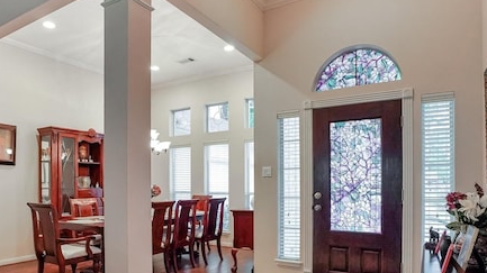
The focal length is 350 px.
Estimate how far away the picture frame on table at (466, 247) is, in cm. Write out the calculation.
Opposite edges: (472, 226), (460, 267)
Real span: about 24.7 cm
Span in the image = sqrt((472 - 460)^2 + (267 - 226)^2) = 43 px
Depth = focal length * real span / span in the image = 350 * 24.7 / 43 = 201.0 cm
